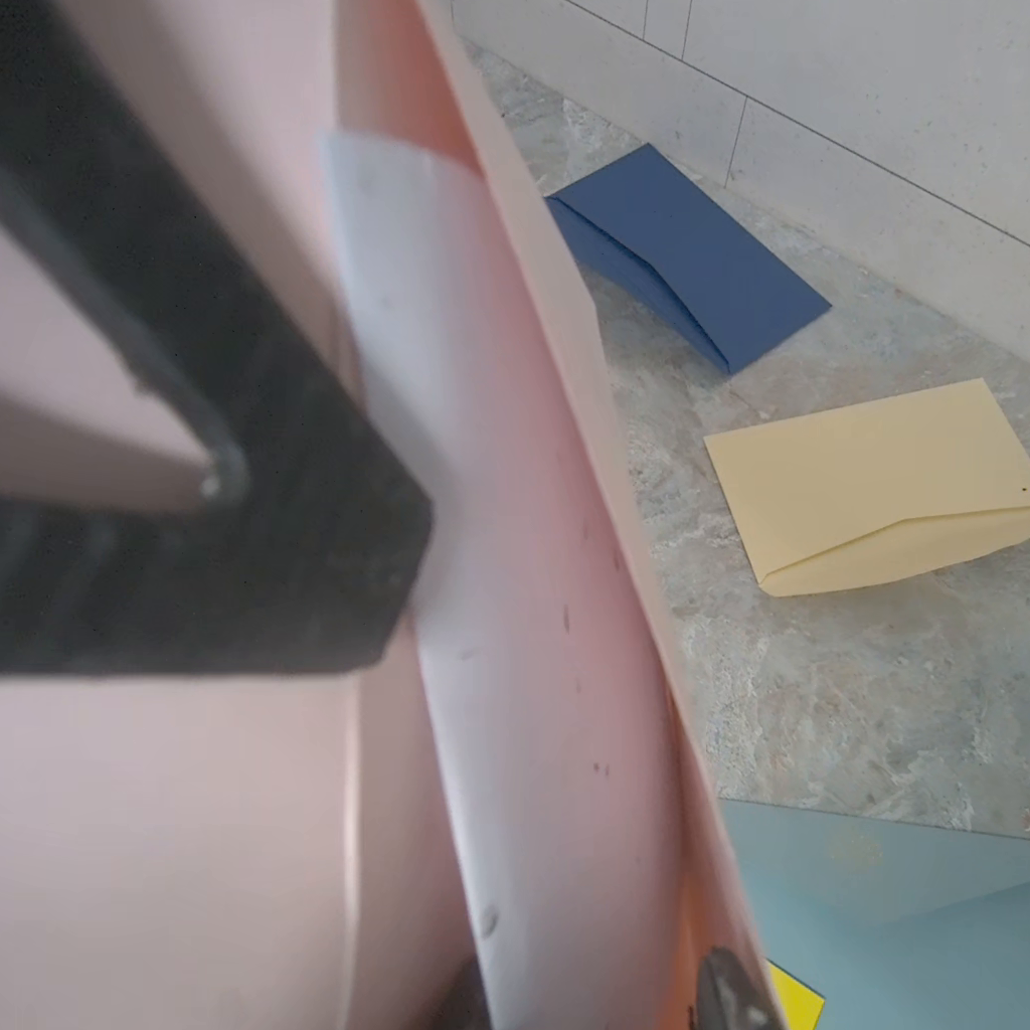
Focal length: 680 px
Q: If the navy envelope at (649, 233) were shoved straight away from the yellow envelope at (890, 489), which way would it slide in the camera's view, left or right?
A: left
Q: To tow the yellow envelope at (890, 489) further from the centre of the photo, which side of it should the rope be tied to, right or left?
A: right
